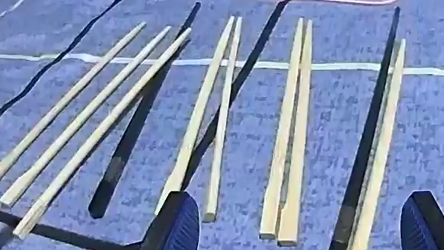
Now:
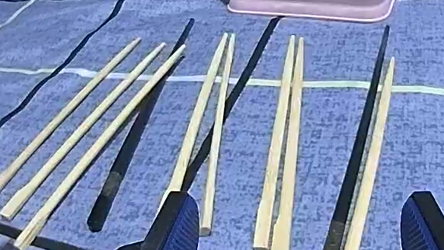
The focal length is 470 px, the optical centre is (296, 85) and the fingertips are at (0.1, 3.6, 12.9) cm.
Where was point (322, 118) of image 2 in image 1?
[332, 100]
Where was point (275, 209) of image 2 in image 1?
[282, 194]
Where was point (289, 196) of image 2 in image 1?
[298, 180]
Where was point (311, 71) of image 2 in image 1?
[320, 53]
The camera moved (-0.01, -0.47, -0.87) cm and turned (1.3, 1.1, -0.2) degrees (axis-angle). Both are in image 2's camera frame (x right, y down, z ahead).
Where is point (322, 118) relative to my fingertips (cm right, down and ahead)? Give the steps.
Match in image 1: (332, 100)
Lens distortion: small
Corrected for the turn = (332, 100) rotated by (-1.3, -1.1, 0.2) degrees = (323, 111)
Parallax in y = 111 - 118 = -7 px, too small to triangulate
Estimated depth ≈ 27.8 cm
Right of the camera = (x - centre x) * depth / focal length = (322 - 296) * 27.8 / 470 = 1.5 cm
Down from the camera = (y - centre y) * depth / focal length = (118 - 85) * 27.8 / 470 = 2.0 cm
From the fingertips = (right, down, depth) - fingertips = (1.5, 2.0, 27.8) - (0.1, 3.6, 12.9) = (1.4, -1.6, 14.9) cm
Is that point where the fingertips would close? no
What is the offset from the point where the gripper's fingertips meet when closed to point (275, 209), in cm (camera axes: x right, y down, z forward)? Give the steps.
Match in image 1: (282, 194)
Lens distortion: small
Corrected for the turn = (282, 194) rotated by (-1.3, -1.1, 0.2) degrees = (272, 205)
Parallax in y = 205 - 209 = -4 px, too small to triangulate
Estimated depth ≈ 22.1 cm
Right of the camera ≈ -1.0 cm
Down from the camera ≈ 6.0 cm
From the fingertips = (right, down, depth) - fingertips = (-1.0, 6.0, 22.1) - (0.1, 3.6, 12.9) = (-1.1, 2.4, 9.2) cm
Is that point where the fingertips would close? no
